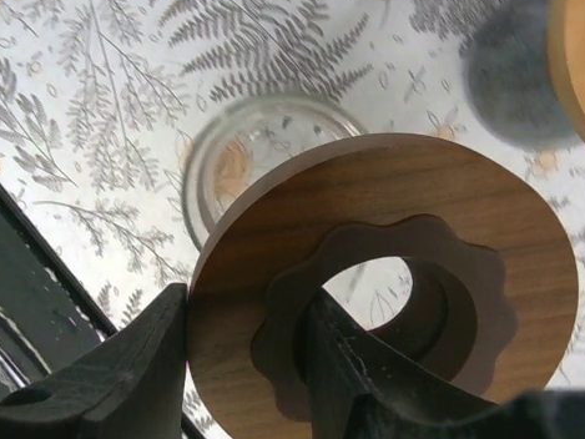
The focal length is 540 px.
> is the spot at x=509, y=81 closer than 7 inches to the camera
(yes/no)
no
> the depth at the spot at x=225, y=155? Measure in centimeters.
31.9
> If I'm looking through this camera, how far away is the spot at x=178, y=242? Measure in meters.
0.325
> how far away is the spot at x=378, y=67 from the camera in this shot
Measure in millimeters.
315
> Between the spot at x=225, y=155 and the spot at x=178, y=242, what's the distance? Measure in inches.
2.4
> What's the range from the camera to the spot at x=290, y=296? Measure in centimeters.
13.1
